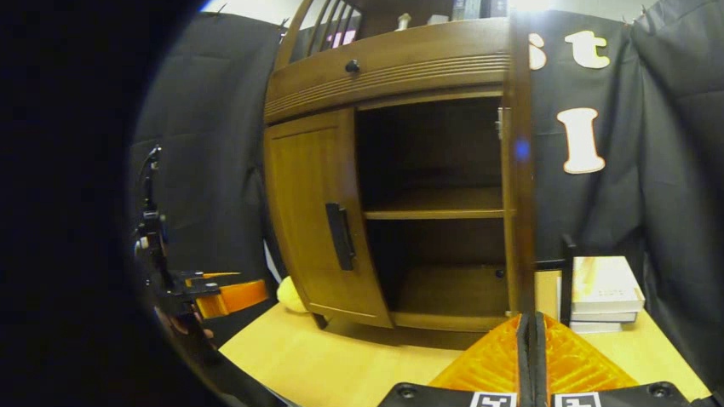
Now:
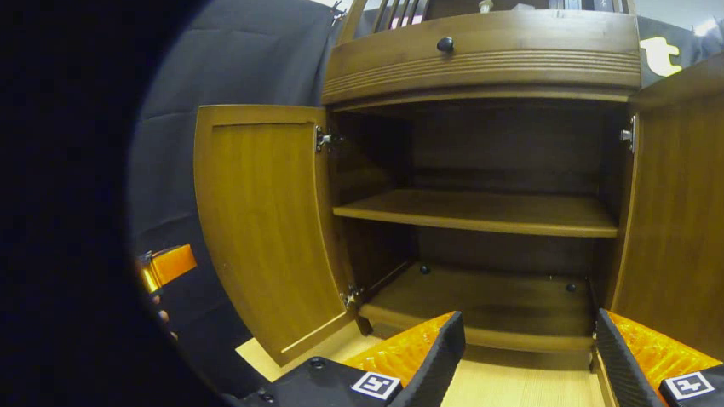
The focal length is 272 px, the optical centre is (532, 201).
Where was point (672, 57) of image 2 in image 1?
[599, 48]
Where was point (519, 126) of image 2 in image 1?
[435, 126]
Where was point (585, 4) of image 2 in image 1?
[483, 10]
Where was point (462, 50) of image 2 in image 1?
[367, 69]
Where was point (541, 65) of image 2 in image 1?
[426, 74]
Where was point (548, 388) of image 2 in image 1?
hidden
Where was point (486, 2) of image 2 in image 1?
[404, 17]
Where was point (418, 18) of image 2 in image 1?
[350, 34]
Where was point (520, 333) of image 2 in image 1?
[448, 313]
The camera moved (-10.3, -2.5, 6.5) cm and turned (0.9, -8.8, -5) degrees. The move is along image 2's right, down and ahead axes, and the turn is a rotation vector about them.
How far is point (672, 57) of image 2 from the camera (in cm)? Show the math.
In image 1: (599, 48)
Lens distortion: too large to triangulate
Depth by eye ≈ 101.3 cm
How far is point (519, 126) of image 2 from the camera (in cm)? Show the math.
In image 1: (435, 126)
Lens distortion: too large to triangulate
Depth by eye ≈ 66.8 cm
